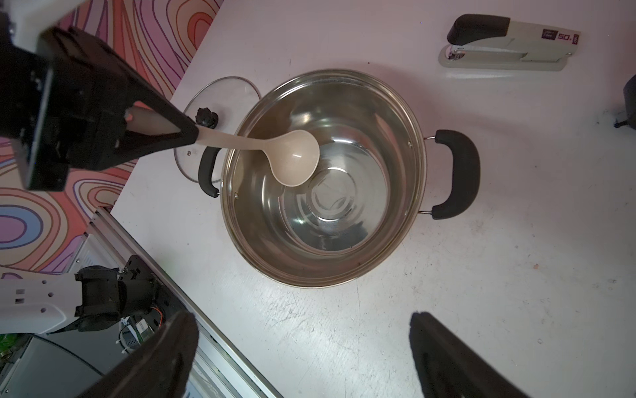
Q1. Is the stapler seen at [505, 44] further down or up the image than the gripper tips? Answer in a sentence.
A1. The stapler seen at [505, 44] is further up in the image.

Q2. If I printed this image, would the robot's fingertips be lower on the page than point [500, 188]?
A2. Yes.

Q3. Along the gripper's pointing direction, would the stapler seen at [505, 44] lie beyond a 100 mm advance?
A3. Yes.

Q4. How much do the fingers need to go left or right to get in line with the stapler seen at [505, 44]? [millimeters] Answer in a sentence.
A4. The sideways correction needed to align the end effector with the stapler seen at [505, 44] is 267 mm right.

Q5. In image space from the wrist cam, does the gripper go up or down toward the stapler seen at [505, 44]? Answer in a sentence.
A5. To point right at the stapler seen at [505, 44], the image-frame shift for the gripper is up.

